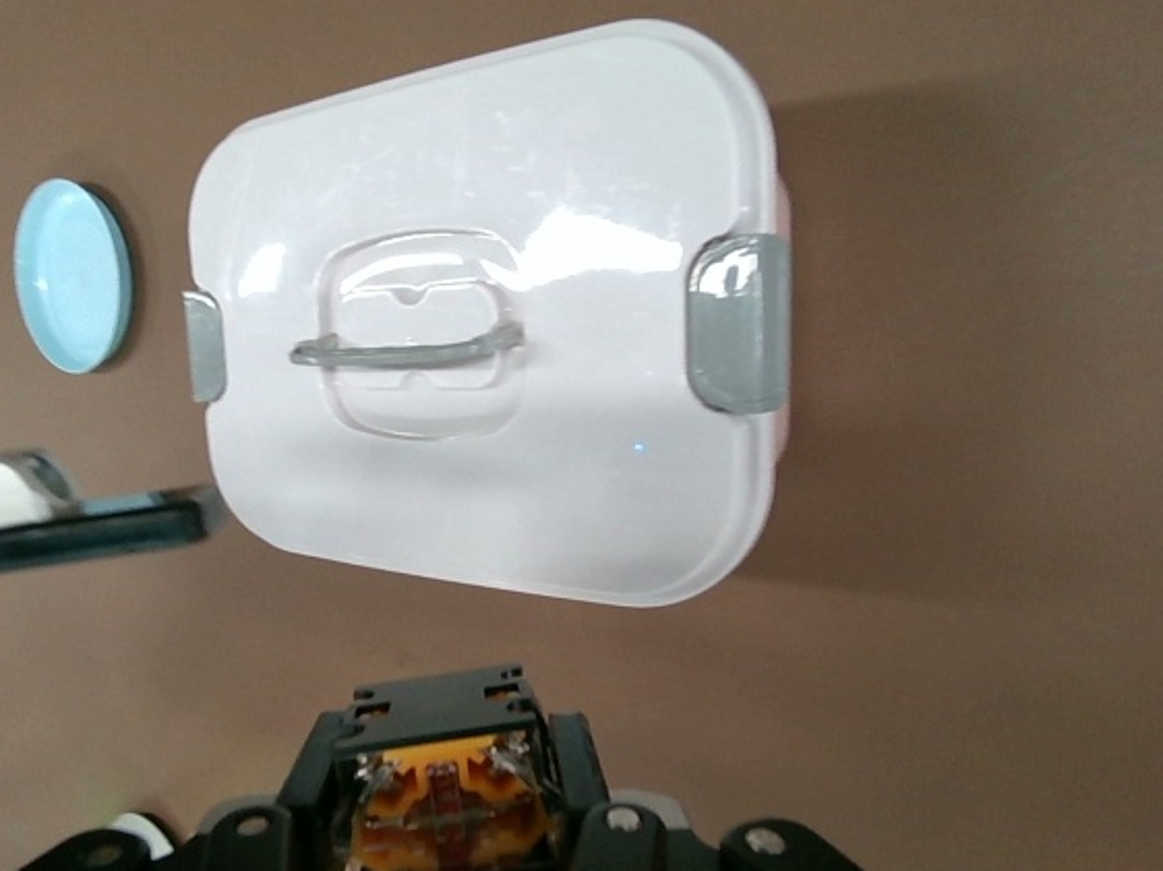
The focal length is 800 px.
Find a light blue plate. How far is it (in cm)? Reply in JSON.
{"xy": [71, 249], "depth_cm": 77.9}
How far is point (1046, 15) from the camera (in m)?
0.35
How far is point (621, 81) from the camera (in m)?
0.31
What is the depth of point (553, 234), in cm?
33.5
